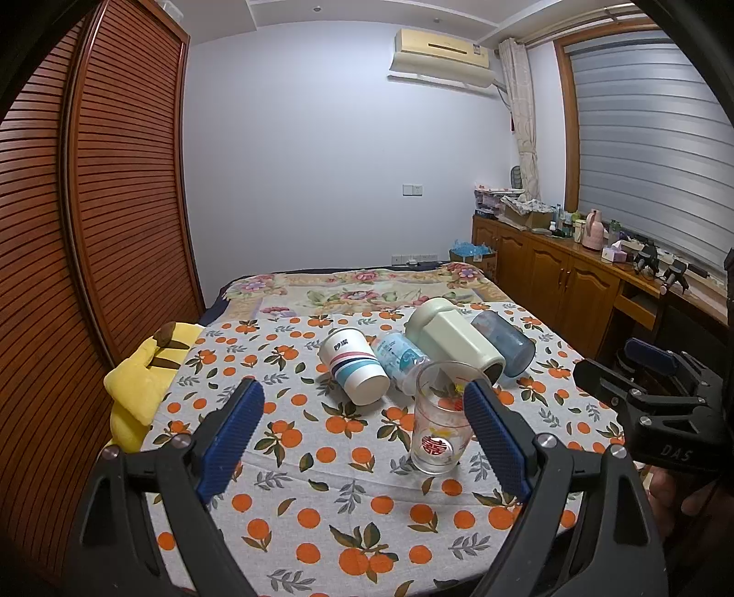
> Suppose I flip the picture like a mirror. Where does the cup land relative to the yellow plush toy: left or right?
left
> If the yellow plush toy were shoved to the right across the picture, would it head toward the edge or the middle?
the middle
